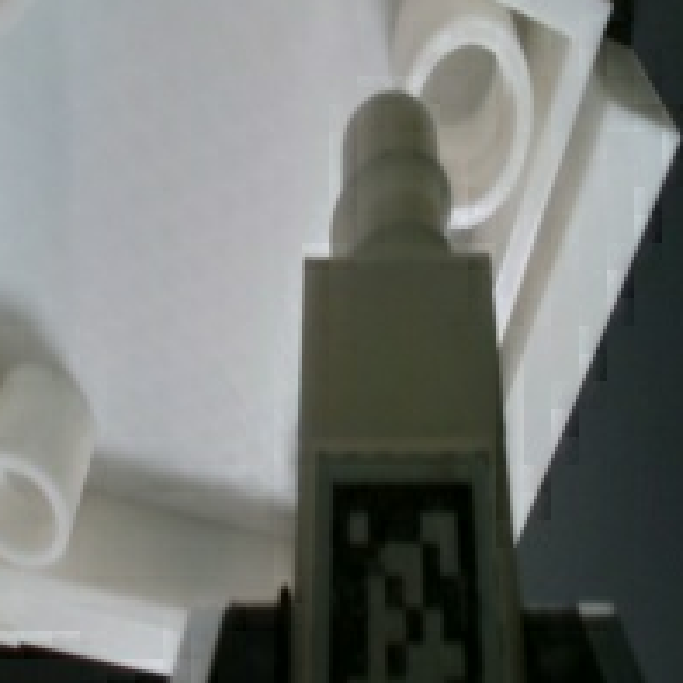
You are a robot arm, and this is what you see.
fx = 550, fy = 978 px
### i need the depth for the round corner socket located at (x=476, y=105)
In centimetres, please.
approximately 15.1 cm

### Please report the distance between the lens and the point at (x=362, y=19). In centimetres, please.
approximately 15.0 cm

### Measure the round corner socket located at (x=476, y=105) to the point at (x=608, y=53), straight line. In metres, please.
approximately 0.035 m

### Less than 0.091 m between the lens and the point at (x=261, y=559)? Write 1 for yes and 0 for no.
0

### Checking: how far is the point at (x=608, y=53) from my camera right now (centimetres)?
approximately 14.6 cm

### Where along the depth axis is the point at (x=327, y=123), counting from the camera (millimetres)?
approximately 161 mm

